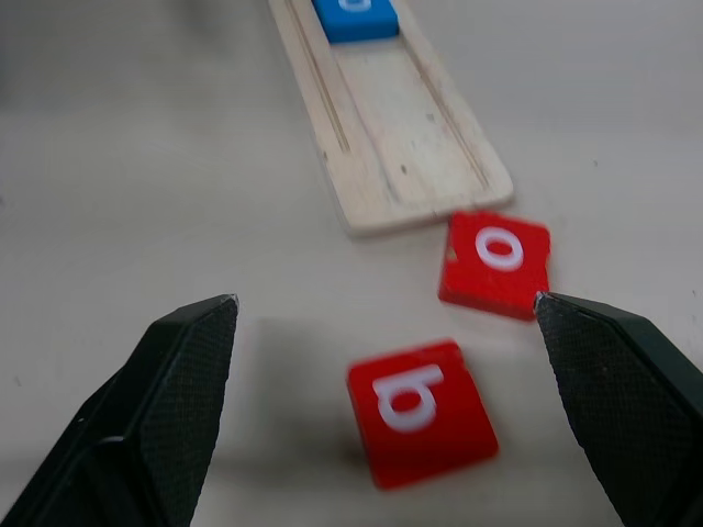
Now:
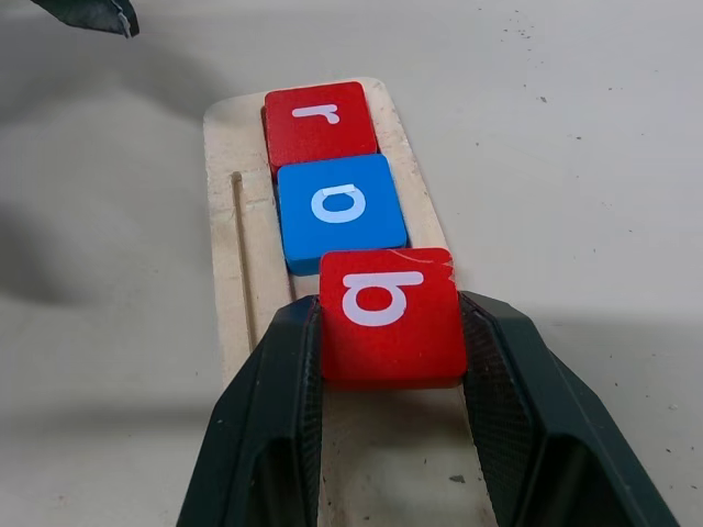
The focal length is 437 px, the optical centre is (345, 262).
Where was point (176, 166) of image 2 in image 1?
out of view
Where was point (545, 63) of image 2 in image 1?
out of view
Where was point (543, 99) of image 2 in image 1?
out of view
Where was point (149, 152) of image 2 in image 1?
out of view
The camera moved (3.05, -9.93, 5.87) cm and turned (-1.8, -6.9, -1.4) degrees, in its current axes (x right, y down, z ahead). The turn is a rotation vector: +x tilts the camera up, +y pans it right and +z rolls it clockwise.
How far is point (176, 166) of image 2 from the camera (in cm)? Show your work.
Same point in image 1: out of view, so can't triangulate
Depth by eye: about 13.2 cm
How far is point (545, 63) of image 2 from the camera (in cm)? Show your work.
Same point in image 1: out of view, so can't triangulate
Depth by eye: about 15.0 cm
